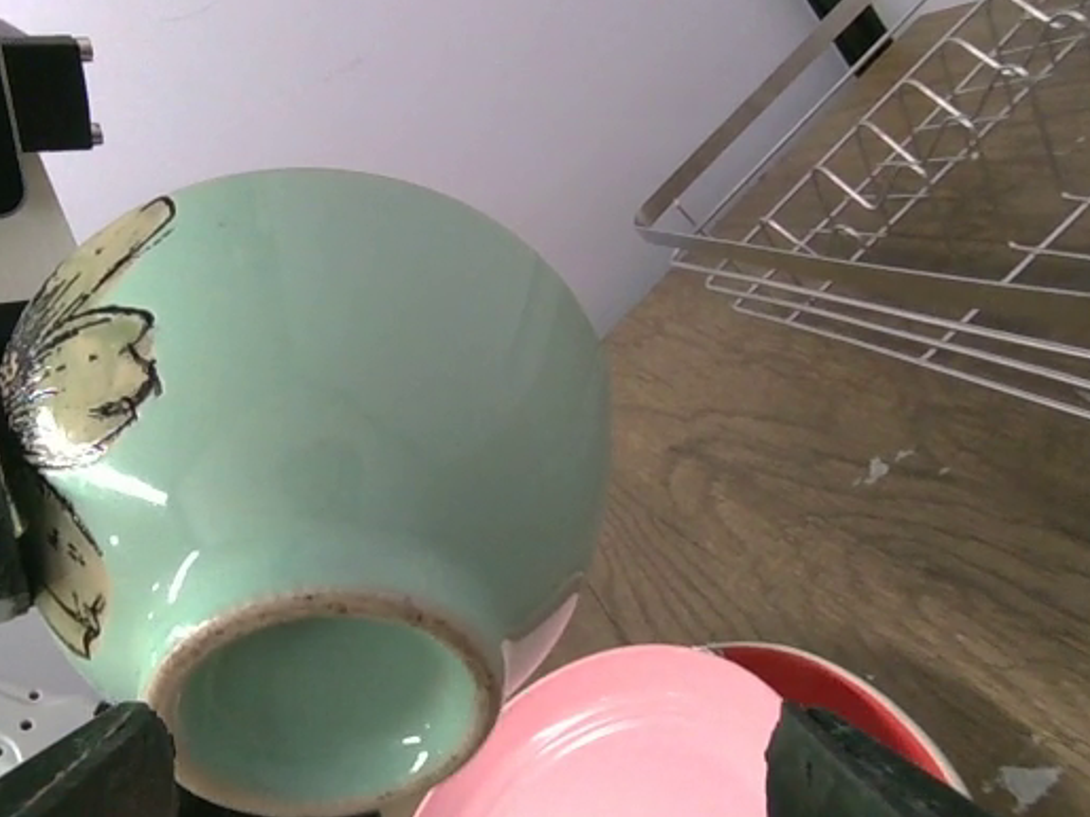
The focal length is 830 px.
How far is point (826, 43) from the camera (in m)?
0.53
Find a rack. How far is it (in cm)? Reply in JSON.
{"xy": [942, 219], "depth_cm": 47.9}
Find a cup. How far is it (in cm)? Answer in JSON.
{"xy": [303, 394], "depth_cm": 11.3}
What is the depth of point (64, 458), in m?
0.12
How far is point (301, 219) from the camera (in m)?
0.12
